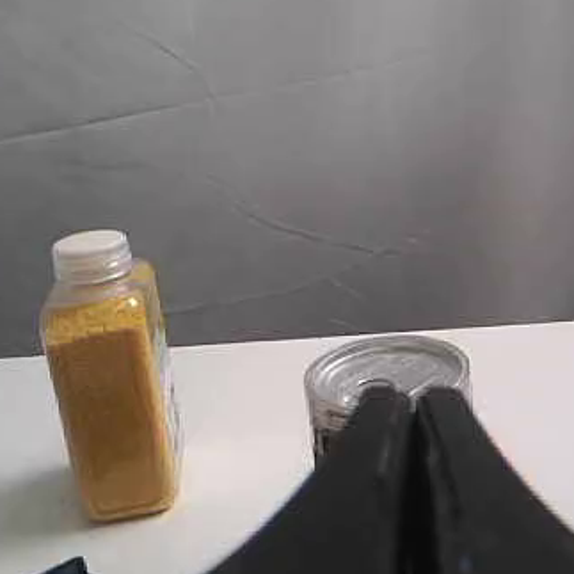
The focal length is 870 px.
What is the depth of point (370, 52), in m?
0.979
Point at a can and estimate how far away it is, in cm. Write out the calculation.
Location: (368, 366)
Opposite edges: (307, 409), (456, 347)
Apparent span = √((456 − 307)² + (409 − 347)²) = 161 px
Physical span ≈ 7.5 cm
Depth = focal length × physical span ÷ apparent span = 870 × 7.5 ÷ 161 = 40.5 cm
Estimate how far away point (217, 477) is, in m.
0.551
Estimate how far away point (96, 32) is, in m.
0.998
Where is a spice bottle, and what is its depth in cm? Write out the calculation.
Location: (111, 382)
Opposite edges: (83, 231), (140, 517)
Apparent span = √((140 − 83)² + (517 − 231)²) = 292 px
Physical span ≈ 16.9 cm
Depth = focal length × physical span ÷ apparent span = 870 × 16.9 ÷ 292 = 50.4 cm
